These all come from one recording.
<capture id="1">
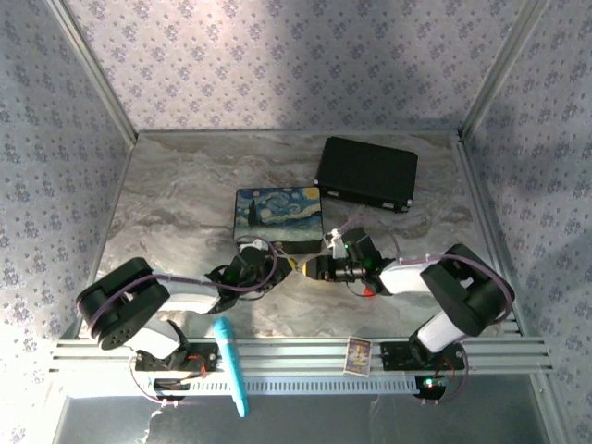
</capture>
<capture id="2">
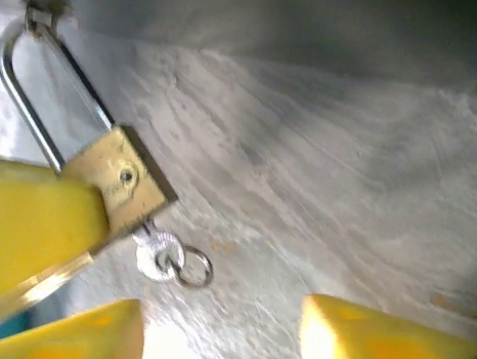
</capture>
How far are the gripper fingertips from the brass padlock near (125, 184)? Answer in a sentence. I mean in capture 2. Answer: The brass padlock near (125, 184) sits 4 cm from the gripper's fingertips.
